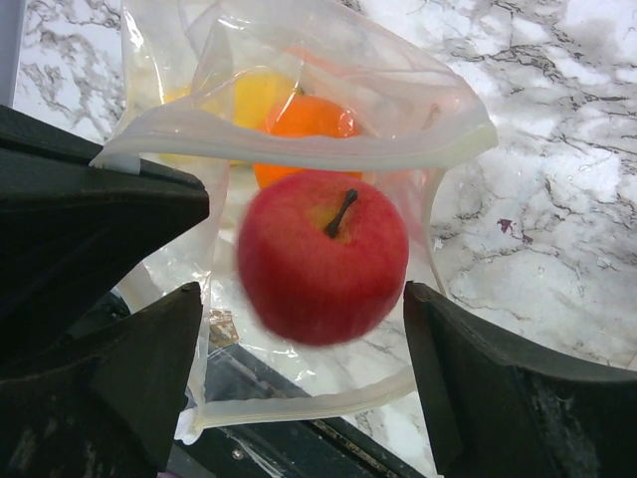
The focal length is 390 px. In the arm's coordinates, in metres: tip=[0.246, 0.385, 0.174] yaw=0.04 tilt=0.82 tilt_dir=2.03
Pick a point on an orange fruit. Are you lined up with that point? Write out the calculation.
Orange fruit: pixel (306, 115)
Going straight down, the gripper lands at: (306, 292)
Gap right in the image ~ -0.044 m
Gap up in the image ~ 0.085 m
Image right, in the arm's axes = (cos(yaw), sin(yaw)) = (cos(0.04), sin(0.04)) = (0.999, 0.040)
Image up, in the arm's axes = (-sin(yaw), cos(yaw)) = (-0.040, 0.999)
Move = gap right * image right + gap up * image up = -0.044 * (0.999, 0.040) + 0.085 * (-0.040, 0.999) = (-0.047, 0.083) m
Target = tip + move = (0.246, 0.385) + (-0.047, 0.083) = (0.199, 0.468) m
Length of the move = sqrt((-0.047)**2 + 0.083**2) = 0.095 m
Lined up (within 0.02 m)? 0.095 >= 0.02, so no
